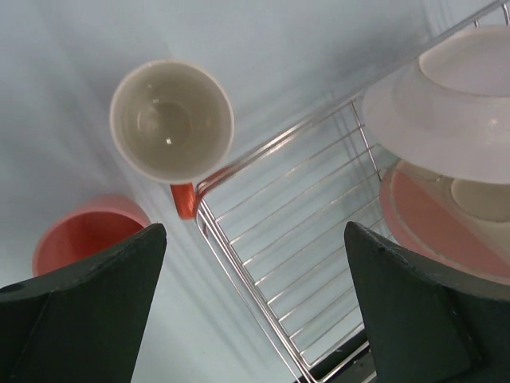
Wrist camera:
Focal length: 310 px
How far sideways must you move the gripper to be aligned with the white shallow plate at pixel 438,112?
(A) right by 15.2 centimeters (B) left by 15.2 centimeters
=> A
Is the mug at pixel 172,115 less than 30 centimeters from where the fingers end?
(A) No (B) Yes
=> B
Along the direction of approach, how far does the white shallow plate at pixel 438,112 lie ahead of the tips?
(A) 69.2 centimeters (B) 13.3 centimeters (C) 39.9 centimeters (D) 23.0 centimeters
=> B
